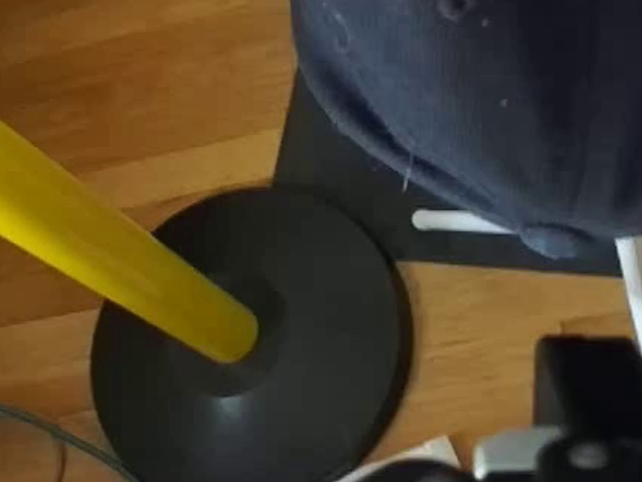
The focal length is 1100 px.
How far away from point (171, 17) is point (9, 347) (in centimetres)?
43.3

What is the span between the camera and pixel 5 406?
1.202 m

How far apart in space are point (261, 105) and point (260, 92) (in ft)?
0.060

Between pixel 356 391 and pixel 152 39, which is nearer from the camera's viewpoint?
pixel 356 391

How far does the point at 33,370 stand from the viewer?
1.220 meters

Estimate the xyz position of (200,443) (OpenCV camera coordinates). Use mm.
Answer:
(-118, 200, 1086)

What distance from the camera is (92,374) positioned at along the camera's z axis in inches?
45.34

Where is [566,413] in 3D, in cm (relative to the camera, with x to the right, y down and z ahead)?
(3.2, 2.3, 14.1)

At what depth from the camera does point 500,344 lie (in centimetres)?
107.9

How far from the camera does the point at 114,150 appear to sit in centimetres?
130.3

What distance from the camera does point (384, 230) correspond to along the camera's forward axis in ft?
3.791

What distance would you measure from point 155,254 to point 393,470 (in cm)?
81.3

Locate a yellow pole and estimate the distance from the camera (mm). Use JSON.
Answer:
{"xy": [24, 207], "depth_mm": 756}

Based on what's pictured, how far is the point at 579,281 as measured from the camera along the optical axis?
108.0cm

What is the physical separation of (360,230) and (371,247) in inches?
0.92

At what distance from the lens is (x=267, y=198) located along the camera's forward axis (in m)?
1.171

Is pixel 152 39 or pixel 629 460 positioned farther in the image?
pixel 152 39
